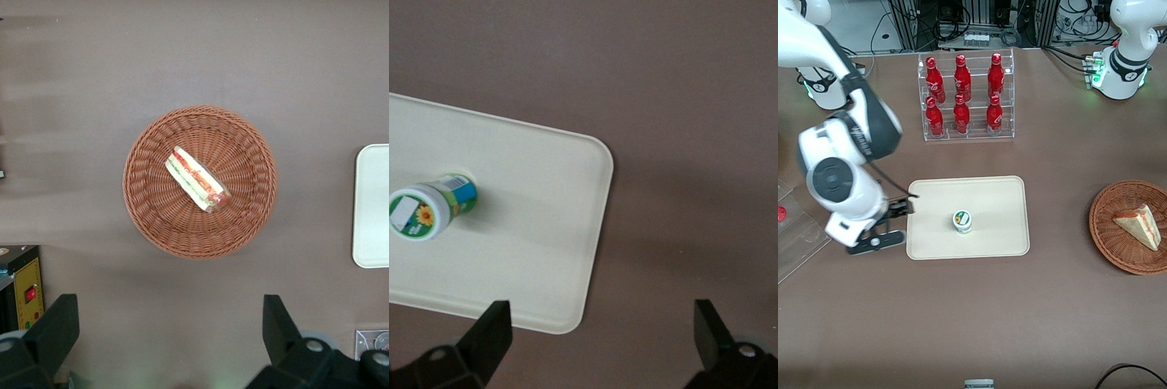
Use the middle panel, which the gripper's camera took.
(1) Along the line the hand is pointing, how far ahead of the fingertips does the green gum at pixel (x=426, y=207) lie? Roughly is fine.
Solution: 14cm.
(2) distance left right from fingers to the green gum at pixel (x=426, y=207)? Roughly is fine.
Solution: 18cm to the left.
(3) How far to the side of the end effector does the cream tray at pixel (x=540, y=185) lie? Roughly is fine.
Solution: 9cm to the left.
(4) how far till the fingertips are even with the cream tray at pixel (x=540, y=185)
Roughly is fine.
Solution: 23cm.
